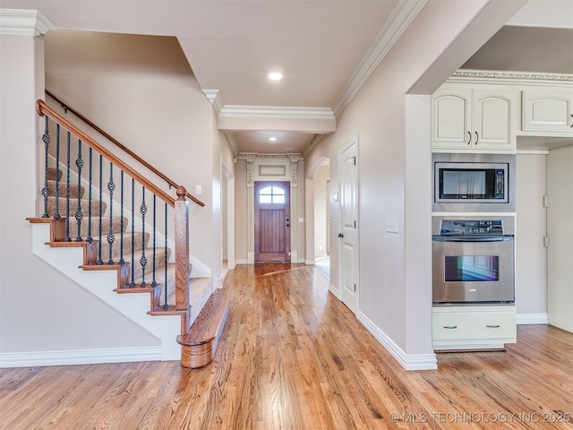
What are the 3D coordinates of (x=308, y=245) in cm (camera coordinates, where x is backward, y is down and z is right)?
(-682, 74, 53)

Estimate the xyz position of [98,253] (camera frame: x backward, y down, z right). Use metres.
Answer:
(-2.33, 0.32, -1.55)

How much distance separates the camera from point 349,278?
346cm

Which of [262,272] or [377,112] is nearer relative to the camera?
[377,112]

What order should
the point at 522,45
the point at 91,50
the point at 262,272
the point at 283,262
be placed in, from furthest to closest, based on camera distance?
the point at 283,262 > the point at 262,272 > the point at 91,50 > the point at 522,45

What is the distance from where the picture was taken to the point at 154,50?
333 centimetres

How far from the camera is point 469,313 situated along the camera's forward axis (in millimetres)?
2275

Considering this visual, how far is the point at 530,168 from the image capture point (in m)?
2.86

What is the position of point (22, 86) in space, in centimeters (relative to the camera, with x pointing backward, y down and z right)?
(-217, -98, -202)

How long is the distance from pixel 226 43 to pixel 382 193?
1861mm

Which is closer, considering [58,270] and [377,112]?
[58,270]

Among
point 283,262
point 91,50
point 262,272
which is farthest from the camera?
point 283,262

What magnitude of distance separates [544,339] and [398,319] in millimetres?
1558

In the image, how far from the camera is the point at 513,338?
2.30 m

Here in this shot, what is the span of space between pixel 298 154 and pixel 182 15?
4.77 metres

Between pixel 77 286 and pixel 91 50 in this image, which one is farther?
pixel 91 50

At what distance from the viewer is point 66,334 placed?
2.17 m

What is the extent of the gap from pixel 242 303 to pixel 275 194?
363 cm

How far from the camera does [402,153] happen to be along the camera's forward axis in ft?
6.97

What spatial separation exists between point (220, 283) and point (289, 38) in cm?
305

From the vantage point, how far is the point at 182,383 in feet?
6.23

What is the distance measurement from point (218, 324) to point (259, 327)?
57 cm

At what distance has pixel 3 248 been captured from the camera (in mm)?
2125
